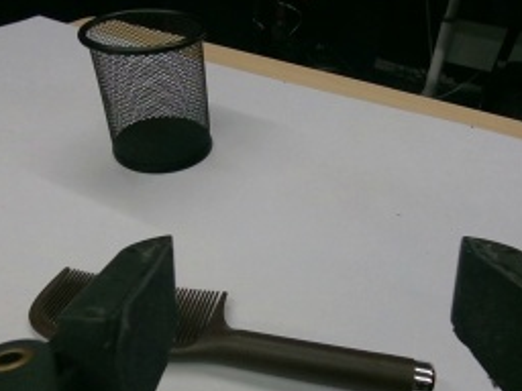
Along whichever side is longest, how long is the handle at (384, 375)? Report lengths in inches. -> 4.4 in.
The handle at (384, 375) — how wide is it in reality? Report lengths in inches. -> 0.7 in.
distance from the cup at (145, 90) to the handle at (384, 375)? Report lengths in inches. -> 9.3 in.
